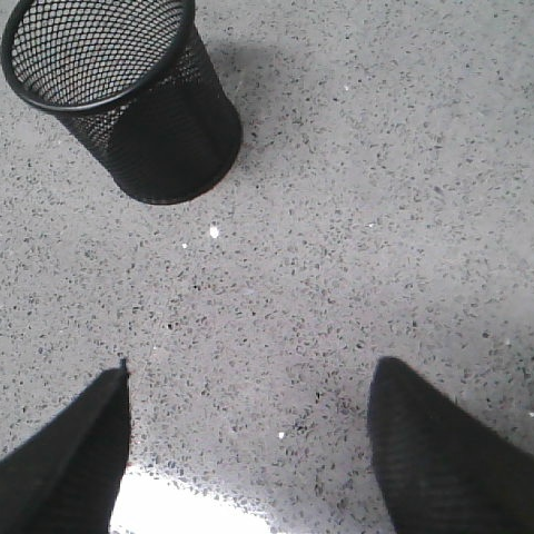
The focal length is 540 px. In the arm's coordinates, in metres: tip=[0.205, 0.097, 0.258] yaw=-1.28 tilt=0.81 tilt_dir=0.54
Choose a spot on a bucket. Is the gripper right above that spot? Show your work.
Bucket: at (119, 95)
Where the gripper would land: (337, 450)
Offset right in the picture: about -0.061 m
Offset up in the picture: about 0.130 m
Picture right, in the arm's axes = (cos(yaw), sin(yaw)) = (cos(-1.28), sin(-1.28)) = (0.287, -0.958)
Picture up, in the arm's axes = (-sin(yaw), cos(yaw)) = (0.958, 0.287)
Move = offset right * picture right + offset up * picture up = -0.061 * (0.287, -0.958) + 0.130 * (0.958, 0.287) = (0.107, 0.096) m
New position = tip + move = (0.205, 0.097) + (0.107, 0.096) = (0.312, 0.193) m
Distance to move = sqrt(0.107^2 + 0.096^2) = 0.144 m
Lined up (within 0.02 m)? 0.144 >= 0.02, so no
